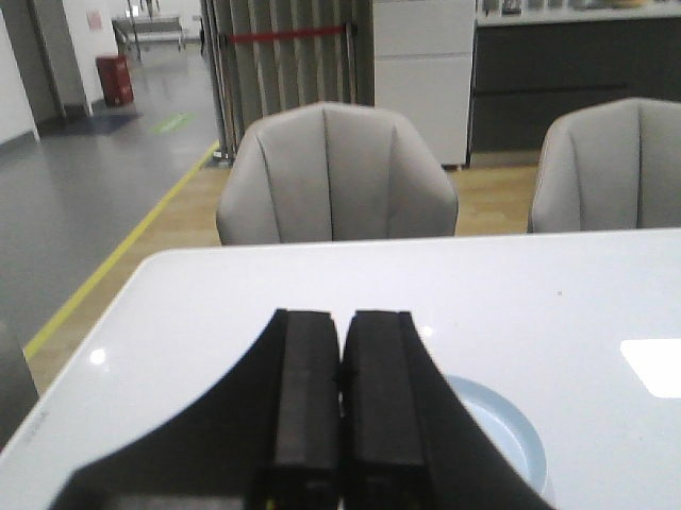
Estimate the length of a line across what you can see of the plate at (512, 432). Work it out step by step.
Physical size: about 12.2 cm
Opposite edges: (471, 380), (546, 477)
Size in the image = sqrt((546 - 471)^2 + (477 - 380)^2) = 123 px
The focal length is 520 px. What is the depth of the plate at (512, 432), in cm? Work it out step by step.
Distance = focal length * physical size / size in the image = 520 * 12.2 / 123 = 51.6 cm
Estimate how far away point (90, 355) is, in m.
0.660
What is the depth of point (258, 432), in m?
0.072
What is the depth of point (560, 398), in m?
0.544
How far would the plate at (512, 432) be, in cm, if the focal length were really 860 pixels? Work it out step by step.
Distance = focal length * physical size / size in the image = 860 * 12.2 / 123 = 85.3 cm
